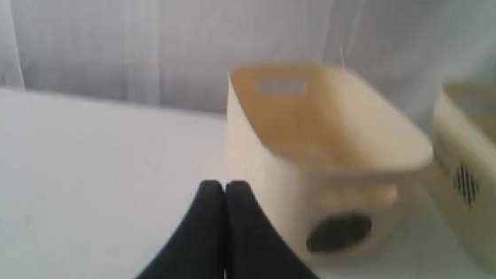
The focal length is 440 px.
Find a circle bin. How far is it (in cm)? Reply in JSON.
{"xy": [331, 160], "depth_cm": 61.0}
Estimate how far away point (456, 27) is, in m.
0.668
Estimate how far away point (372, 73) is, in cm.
72.2
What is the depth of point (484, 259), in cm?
46.1
